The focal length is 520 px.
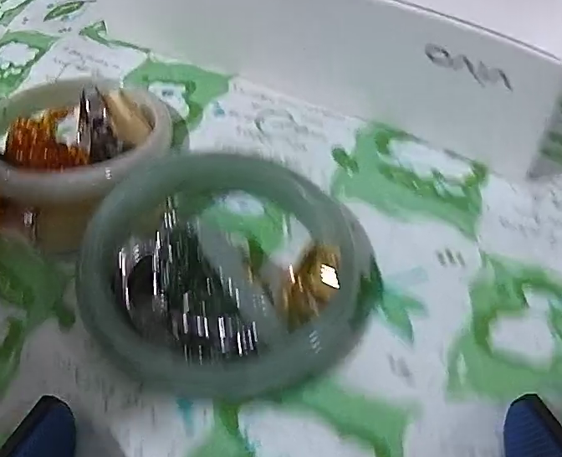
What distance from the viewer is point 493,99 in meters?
0.138

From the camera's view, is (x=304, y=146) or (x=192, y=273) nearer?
(x=192, y=273)

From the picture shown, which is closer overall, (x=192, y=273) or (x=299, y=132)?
(x=192, y=273)

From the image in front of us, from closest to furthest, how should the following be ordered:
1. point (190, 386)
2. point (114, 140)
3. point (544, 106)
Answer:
point (190, 386), point (544, 106), point (114, 140)

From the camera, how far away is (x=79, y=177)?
136mm

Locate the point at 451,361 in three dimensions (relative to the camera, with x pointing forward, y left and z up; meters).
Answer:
(0.116, -0.041, -0.032)

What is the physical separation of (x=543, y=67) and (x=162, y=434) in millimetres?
134

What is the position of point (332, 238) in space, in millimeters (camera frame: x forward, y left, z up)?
(131, -13, -2)

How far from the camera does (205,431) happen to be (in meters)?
0.108

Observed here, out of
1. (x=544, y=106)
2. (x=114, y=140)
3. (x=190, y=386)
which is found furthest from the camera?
(x=114, y=140)

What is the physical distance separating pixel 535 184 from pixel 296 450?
0.111 meters

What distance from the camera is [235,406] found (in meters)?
0.111

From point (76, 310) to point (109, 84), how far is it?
0.089 metres

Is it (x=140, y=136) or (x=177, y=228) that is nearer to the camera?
(x=177, y=228)

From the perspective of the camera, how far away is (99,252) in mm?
121

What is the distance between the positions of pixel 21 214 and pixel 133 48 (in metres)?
0.096

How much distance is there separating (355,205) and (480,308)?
1.82 inches

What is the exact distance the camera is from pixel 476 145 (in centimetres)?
15.2

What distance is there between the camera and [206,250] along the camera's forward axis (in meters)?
0.119

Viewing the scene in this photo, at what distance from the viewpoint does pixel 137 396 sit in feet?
0.370

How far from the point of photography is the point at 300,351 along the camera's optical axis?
11.0 cm

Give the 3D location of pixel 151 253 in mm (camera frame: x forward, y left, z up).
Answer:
(120, 31, -6)

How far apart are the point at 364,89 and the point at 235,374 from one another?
10.2 centimetres
